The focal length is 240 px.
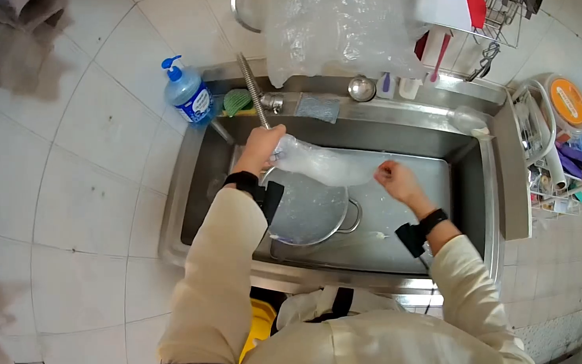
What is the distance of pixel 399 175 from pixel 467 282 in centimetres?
24.9

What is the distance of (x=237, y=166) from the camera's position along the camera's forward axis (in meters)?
0.399

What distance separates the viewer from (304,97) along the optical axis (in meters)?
0.678

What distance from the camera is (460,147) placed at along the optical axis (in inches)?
23.83

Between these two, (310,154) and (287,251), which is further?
(287,251)

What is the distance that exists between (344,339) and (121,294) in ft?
1.918

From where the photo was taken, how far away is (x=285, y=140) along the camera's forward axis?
47.7 cm

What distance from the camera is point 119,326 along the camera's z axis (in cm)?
44.2

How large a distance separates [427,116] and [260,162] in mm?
502

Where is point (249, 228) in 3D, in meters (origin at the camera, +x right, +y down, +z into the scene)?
(-0.057, 0.062, 0.322)

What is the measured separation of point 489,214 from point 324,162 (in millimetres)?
476

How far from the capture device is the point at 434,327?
0.675 feet

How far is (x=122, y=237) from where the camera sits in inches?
20.14

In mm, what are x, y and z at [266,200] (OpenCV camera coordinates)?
(-40, 30, 385)

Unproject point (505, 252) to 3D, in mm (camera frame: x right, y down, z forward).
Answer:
(572, 184, 438)

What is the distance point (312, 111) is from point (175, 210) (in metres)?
0.487

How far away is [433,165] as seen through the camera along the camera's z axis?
70.8cm

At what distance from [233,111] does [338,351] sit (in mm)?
646

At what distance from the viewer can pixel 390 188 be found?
1.476 feet
